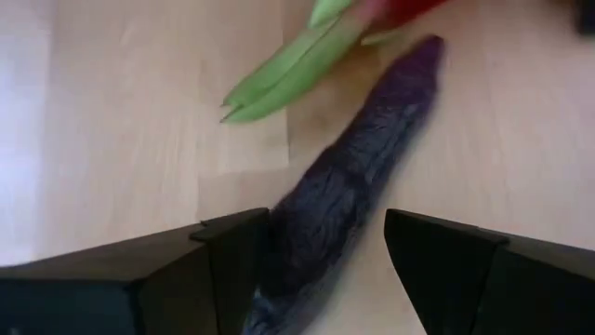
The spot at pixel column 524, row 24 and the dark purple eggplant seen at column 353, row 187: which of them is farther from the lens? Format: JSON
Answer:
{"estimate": "spot at pixel column 524, row 24"}
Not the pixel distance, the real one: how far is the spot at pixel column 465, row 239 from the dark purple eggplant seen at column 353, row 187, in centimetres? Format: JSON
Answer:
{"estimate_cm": 5}
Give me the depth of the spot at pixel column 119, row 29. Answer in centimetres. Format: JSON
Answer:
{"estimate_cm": 20}
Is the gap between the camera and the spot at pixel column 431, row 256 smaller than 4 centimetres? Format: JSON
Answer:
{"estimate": false}
